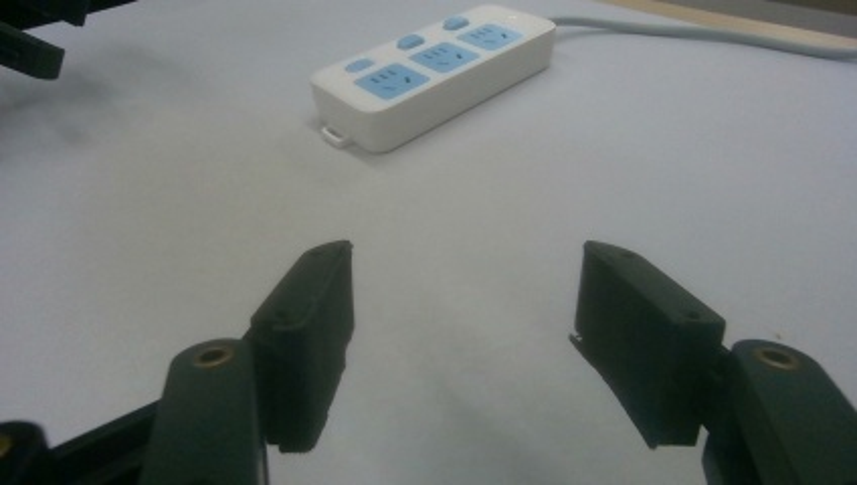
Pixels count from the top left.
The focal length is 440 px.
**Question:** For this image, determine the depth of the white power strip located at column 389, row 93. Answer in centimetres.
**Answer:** 24.9 centimetres.

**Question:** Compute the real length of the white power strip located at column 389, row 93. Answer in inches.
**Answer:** 6.7 inches.

